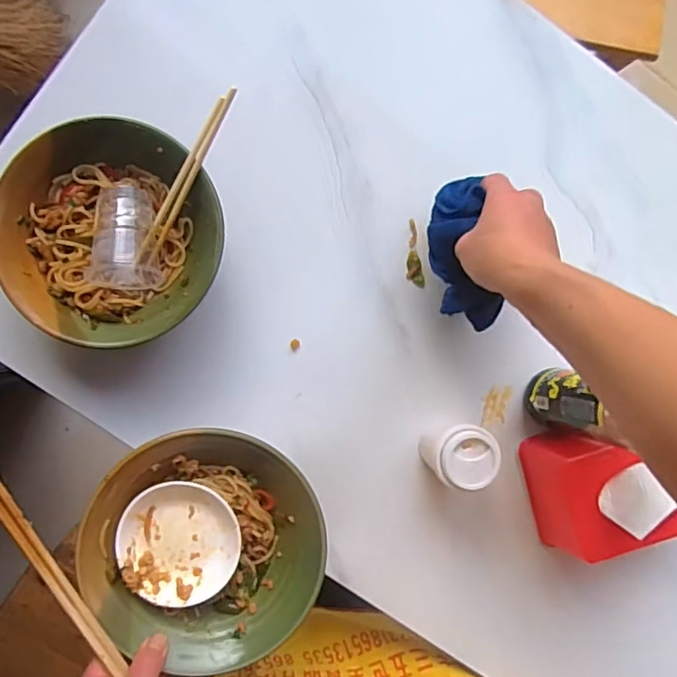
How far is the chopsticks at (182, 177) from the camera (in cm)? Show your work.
Endpoints: (235, 87), (140, 264)
Actual size ≈ 17.1 cm
Size in the image = √((235 - 140)² + (264 - 87)²) = 201 px
Focal length ≈ 560 px
Distance = focal length · actual size / size in the image = 560 · 17.1 / 201 = 47.6 cm
